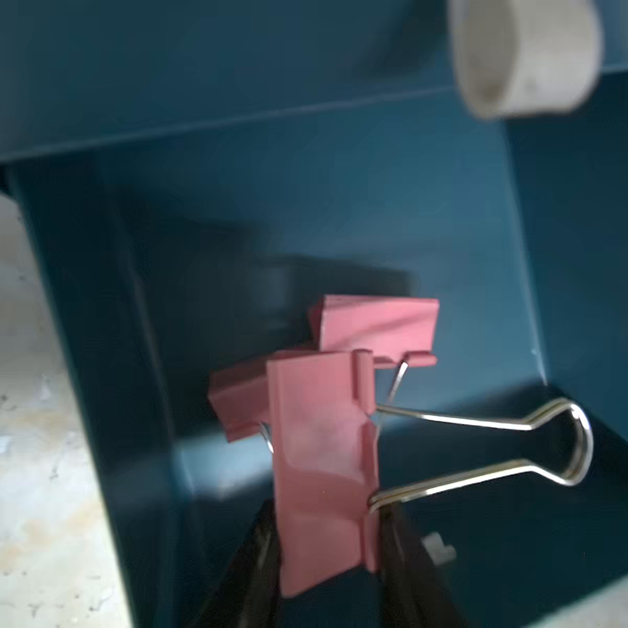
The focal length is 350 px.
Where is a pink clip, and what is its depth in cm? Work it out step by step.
Pixel: (322, 389)
Edge pixels: (319, 354), (333, 576)
Span in the image = √((333 − 319)² + (576 − 354)²) = 222 px
Actual span ≈ 5.0 cm
Depth = focal length × actual span ÷ span in the image = 350 × 5.0 ÷ 222 = 7.9 cm
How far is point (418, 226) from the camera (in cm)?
16.0
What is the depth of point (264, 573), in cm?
7.4
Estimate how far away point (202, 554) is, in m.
0.146
